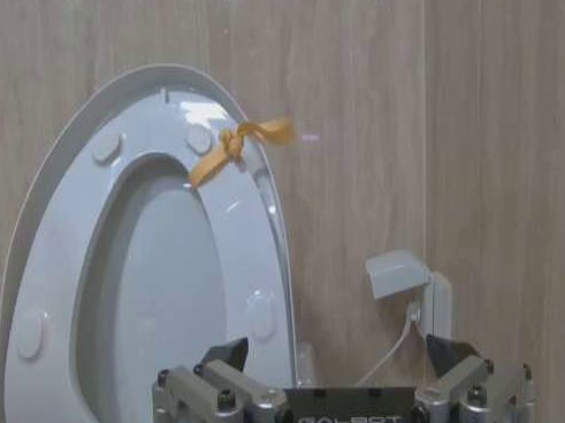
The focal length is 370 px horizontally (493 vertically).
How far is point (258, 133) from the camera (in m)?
0.511
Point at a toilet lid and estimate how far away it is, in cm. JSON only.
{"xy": [138, 269], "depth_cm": 53.8}
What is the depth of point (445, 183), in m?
0.689
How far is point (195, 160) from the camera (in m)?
0.517
